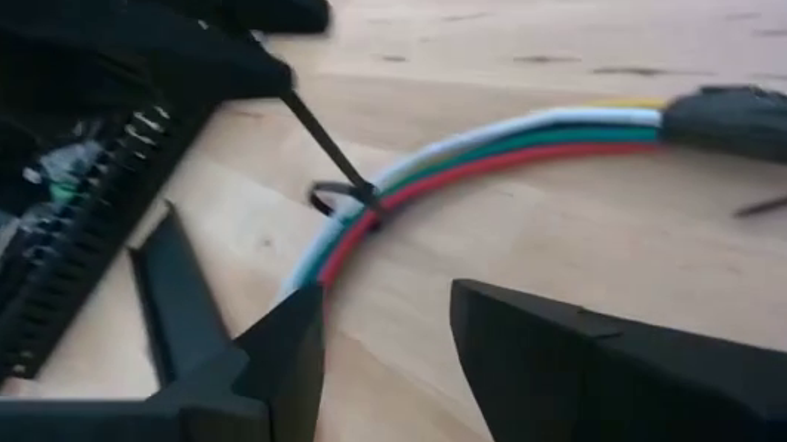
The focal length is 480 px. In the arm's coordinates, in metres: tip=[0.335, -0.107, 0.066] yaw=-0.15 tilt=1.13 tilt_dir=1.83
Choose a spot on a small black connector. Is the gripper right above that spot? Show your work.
Small black connector: pixel (746, 121)
Spot straight below the gripper: (522, 375)
Gap right in the picture ≈ 0.083 m
Gap up in the picture ≈ 0.049 m
Picture right, in the arm's axes = (cos(yaw), sin(yaw)) = (cos(-0.15), sin(-0.15)) = (0.989, -0.149)
Picture up, in the arm's axes = (-sin(yaw), cos(yaw)) = (0.149, 0.989)
Move = gap right × picture right + gap up × picture up = 0.083 × (0.989, -0.149) + 0.049 × (0.149, 0.989) = (0.089, 0.036) m
Goal = tip + move = (0.335, -0.107) + (0.089, 0.036) = (0.424, -0.071) m
Distance to move = √(0.089² + 0.036²) = 0.096 m
Lined up (within 0.02 m)? 0.096 ≥ 0.02, so no
